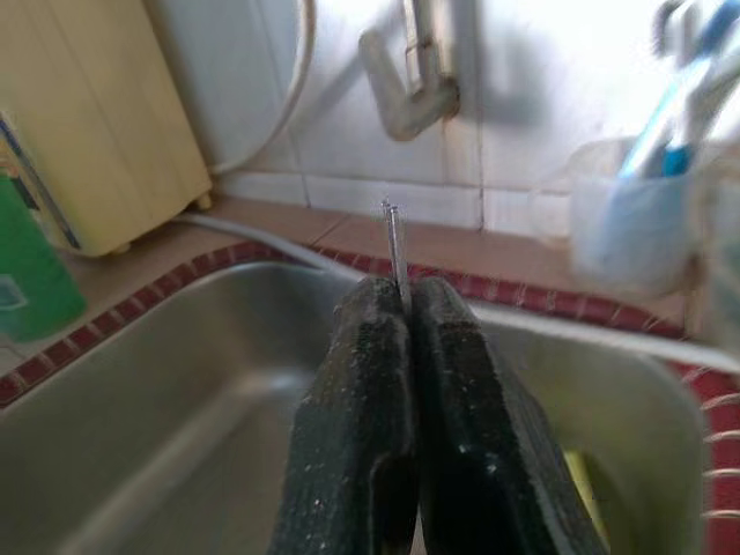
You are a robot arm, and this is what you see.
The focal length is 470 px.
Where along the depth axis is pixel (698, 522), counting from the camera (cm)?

18.3 centimetres

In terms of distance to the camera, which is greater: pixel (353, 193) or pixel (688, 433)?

pixel (353, 193)

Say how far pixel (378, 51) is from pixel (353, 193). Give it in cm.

17.7 centimetres

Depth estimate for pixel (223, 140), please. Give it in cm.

50.3 centimetres

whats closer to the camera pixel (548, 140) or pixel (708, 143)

pixel (708, 143)

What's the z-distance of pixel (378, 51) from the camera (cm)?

27.9 centimetres

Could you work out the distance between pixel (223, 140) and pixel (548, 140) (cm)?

33.8 centimetres

